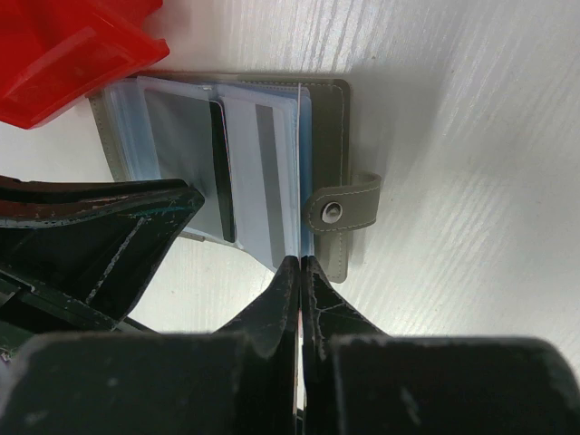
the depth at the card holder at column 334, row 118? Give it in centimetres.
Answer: Close to 17.5 centimetres.
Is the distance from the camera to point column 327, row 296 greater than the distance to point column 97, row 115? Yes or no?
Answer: no
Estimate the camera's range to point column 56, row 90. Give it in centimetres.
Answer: It's about 20.3 centimetres away.
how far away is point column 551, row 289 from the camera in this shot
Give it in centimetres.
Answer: 17.6 centimetres, roughly.
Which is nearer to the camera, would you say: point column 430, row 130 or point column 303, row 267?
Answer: Point column 303, row 267 is closest.
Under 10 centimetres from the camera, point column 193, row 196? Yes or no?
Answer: no
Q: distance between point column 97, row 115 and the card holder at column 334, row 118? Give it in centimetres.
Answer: The distance is about 15.0 centimetres.
